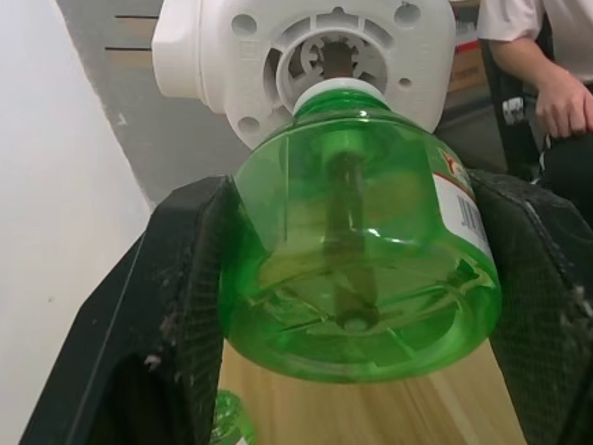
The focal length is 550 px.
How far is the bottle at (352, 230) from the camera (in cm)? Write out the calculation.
Real span ≈ 3.7 cm
Edges: (235, 230), (482, 230)
Span in the image = 482 - 235 = 247 px
Distance = focal length × real span / span in the image = 550 × 3.7 / 247 = 8.2 cm
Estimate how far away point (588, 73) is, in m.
0.990
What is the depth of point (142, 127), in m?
0.703
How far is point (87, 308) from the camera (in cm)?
6.5
